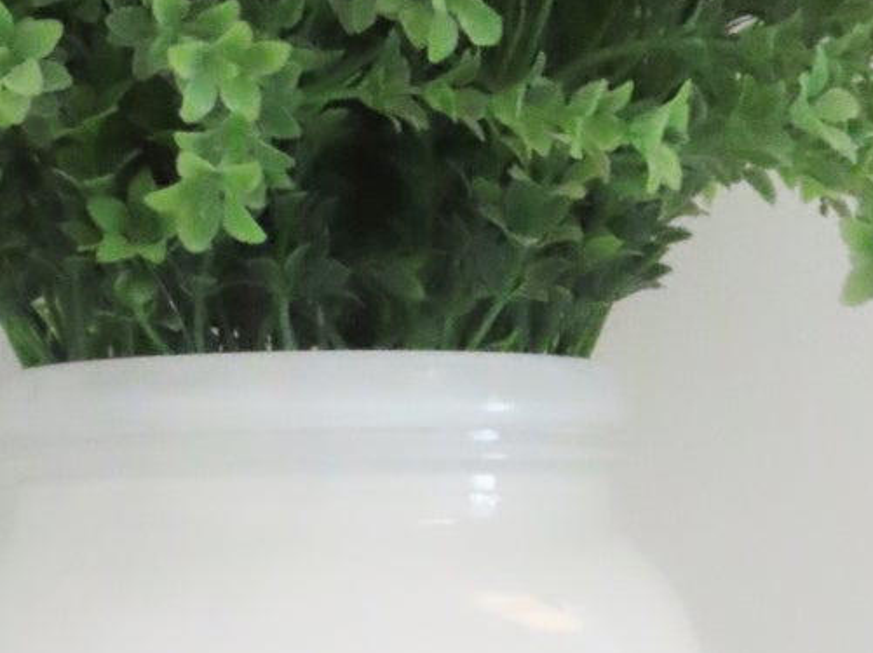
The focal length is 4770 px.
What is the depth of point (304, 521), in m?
0.744
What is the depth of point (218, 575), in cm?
74.4
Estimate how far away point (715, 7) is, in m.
0.745
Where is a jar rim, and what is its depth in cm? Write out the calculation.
Position in the image: (316, 396)
Edges: (4, 396), (621, 396)
Size in the image = 621 - 4 = 617 px
Actual size: about 9.7 cm
Distance from the camera = focal length * actual size / size in the image = 4770 * 9.7 / 617 = 75.0 cm
